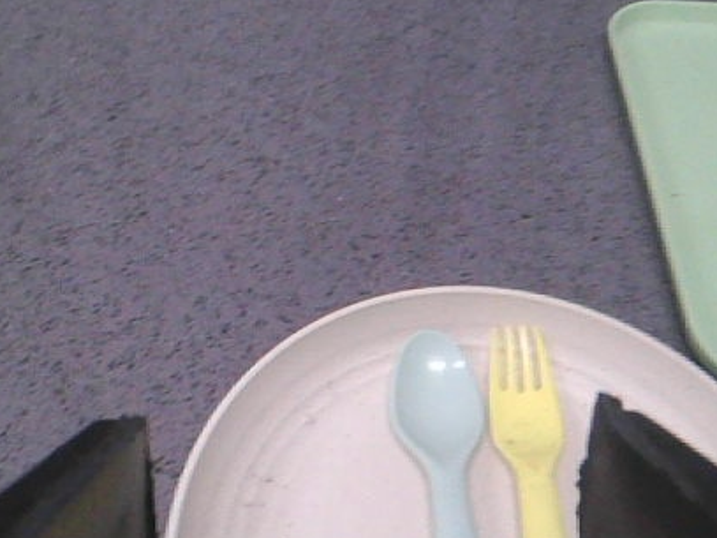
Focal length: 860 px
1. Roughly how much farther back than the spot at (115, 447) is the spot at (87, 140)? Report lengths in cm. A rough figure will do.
31 centimetres
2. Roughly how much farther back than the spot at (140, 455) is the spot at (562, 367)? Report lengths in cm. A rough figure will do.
22 centimetres
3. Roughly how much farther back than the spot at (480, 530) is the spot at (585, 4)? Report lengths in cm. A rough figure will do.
21 centimetres
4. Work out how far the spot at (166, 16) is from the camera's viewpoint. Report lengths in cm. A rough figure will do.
48 centimetres
